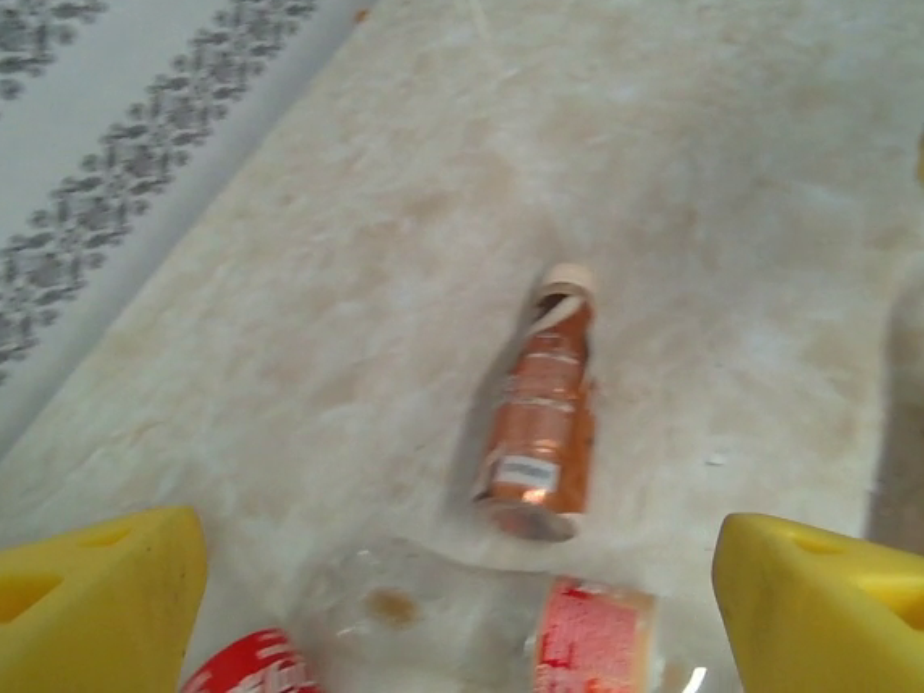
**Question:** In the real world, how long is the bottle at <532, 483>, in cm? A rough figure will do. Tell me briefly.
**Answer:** Based on the photo, the length of the bottle at <532, 483> is estimated at 16cm.

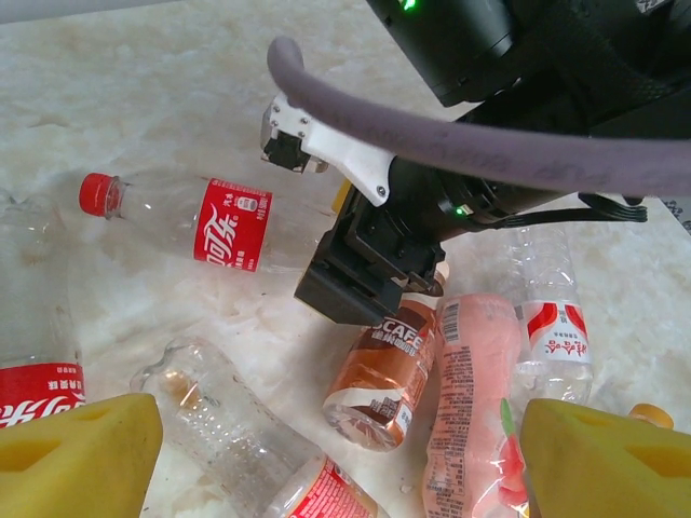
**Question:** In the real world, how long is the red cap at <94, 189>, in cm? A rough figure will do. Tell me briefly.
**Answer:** Based on the photo, the length of the red cap at <94, 189> is estimated at 3cm.

